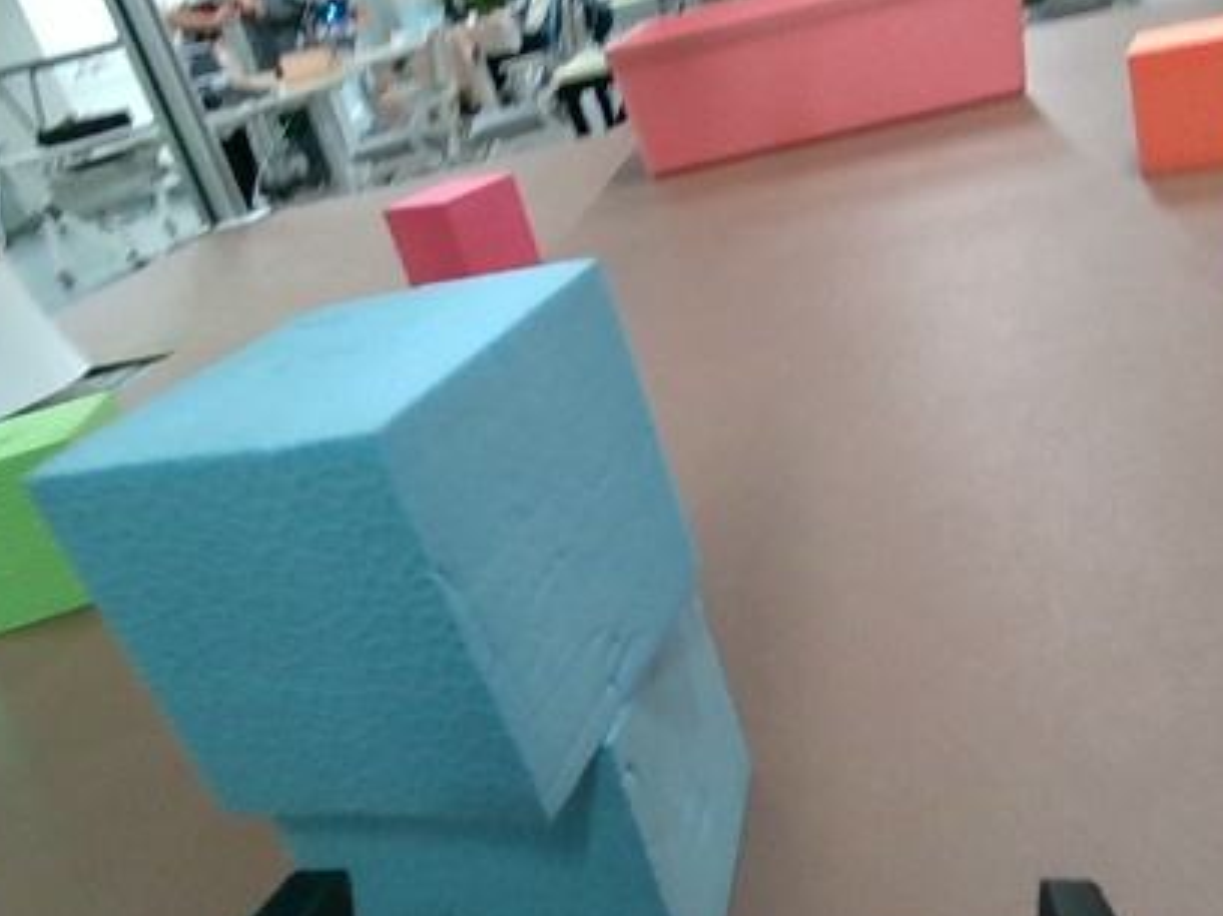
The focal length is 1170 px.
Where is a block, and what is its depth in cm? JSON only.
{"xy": [386, 551], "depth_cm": 13.8}
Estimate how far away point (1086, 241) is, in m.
0.52
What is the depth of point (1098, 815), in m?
0.21
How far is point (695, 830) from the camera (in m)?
0.20
